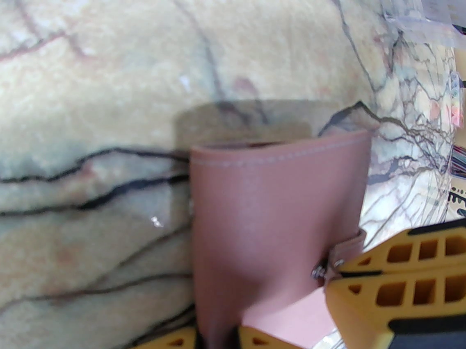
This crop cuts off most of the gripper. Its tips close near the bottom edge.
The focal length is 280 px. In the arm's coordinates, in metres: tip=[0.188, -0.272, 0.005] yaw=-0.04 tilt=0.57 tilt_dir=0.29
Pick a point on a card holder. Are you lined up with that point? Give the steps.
Card holder: pixel (275, 212)
Spot straight below the gripper: (203, 327)
Offset right in the picture ≈ 0.013 m
Offset up in the picture ≈ 0.047 m
Picture right, in the arm's axes = (cos(yaw), sin(yaw)) = (cos(-0.04), sin(-0.04)) = (0.999, -0.040)
Picture up, in the arm's axes = (-sin(yaw), cos(yaw)) = (0.040, 0.999)
Move = offset right * picture right + offset up * picture up = 0.013 * (0.999, -0.040) + 0.047 * (0.040, 0.999) = (0.015, 0.046) m
Goal = tip + move = (0.188, -0.272) + (0.015, 0.046) = (0.203, -0.226) m
Length of the move = sqrt(0.015^2 + 0.046^2) = 0.048 m
Lined up (within 0.02 m)? 0.048 >= 0.02, so no
